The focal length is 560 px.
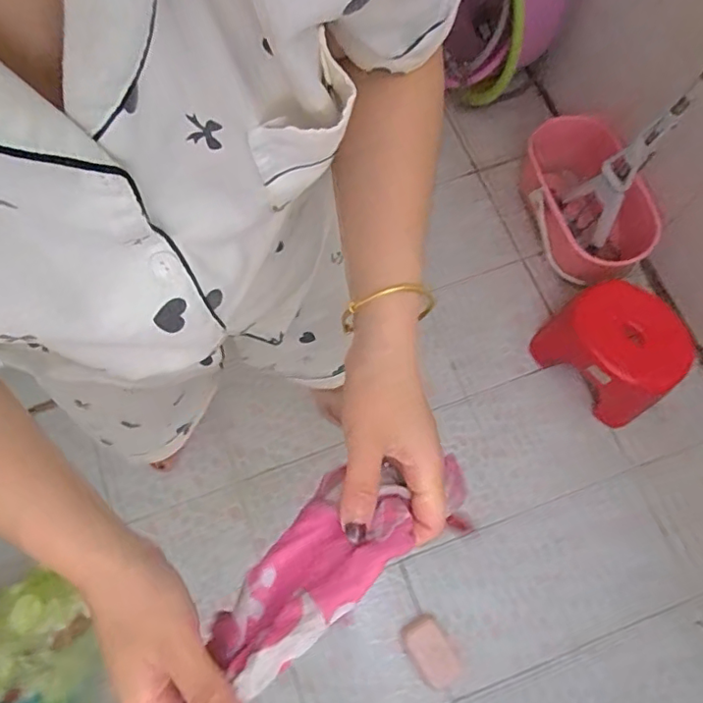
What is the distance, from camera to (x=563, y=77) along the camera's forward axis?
1407 millimetres

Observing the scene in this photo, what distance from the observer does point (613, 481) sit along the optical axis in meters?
1.291

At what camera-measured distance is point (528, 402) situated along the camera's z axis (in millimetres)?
1380

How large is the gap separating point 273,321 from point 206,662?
31.8cm

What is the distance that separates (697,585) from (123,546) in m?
1.284

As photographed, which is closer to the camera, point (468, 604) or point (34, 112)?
point (34, 112)

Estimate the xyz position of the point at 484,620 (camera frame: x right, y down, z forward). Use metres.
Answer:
(0.285, 0.576, 1.201)

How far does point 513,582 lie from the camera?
1.243 metres

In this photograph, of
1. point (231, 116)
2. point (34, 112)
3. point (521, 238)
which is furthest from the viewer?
point (521, 238)

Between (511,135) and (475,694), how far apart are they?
4.400 ft

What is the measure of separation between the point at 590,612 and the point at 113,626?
118.5cm

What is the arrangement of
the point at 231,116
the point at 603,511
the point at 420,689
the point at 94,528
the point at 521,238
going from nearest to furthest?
1. the point at 231,116
2. the point at 94,528
3. the point at 420,689
4. the point at 603,511
5. the point at 521,238

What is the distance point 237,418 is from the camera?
1.352 metres

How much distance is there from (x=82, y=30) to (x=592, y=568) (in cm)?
135.8

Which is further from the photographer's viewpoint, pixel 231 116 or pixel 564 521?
pixel 564 521

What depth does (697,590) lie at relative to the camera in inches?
46.71

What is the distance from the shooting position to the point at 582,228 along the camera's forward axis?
1.425 m

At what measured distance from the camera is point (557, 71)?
4.661 ft

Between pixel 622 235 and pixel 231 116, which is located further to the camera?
pixel 622 235

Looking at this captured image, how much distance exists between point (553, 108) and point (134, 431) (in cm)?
132.3

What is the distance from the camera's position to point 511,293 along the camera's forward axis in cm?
143.9

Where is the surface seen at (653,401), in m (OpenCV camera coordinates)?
(0.642, 0.106, 1.192)

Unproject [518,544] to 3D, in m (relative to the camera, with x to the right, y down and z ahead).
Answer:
(0.383, 0.441, 1.281)
